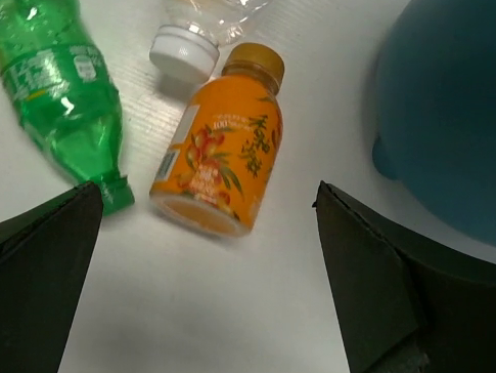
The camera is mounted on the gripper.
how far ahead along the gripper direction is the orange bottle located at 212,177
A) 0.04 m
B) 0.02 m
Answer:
A
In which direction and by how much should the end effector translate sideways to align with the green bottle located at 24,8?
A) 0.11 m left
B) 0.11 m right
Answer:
A
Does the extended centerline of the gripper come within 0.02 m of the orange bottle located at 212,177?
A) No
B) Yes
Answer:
A
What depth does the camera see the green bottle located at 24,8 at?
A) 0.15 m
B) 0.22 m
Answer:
B
